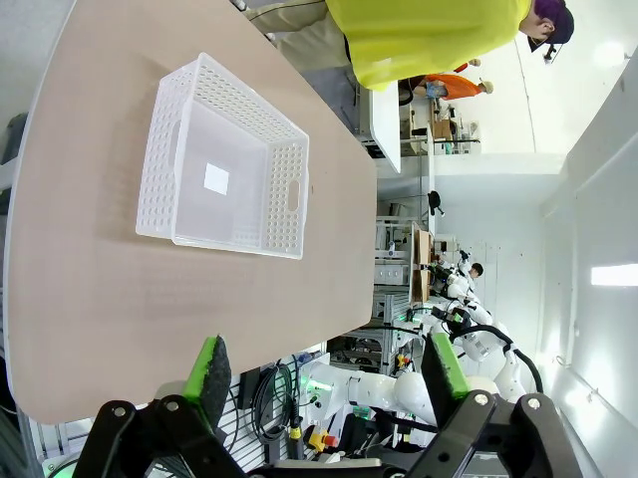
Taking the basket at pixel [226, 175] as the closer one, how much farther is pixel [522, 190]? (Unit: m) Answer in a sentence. Behind the basket at pixel [226, 175], at a greater camera distance, sits pixel [522, 190], by 2.95 m.
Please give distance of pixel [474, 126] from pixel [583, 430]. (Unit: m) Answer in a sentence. The estimated distance from pixel [583, 430] to pixel [474, 126] is 3.31 m.
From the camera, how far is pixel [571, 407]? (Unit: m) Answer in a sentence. From the viewpoint of this photo, pixel [571, 407] is 2.35 m away.
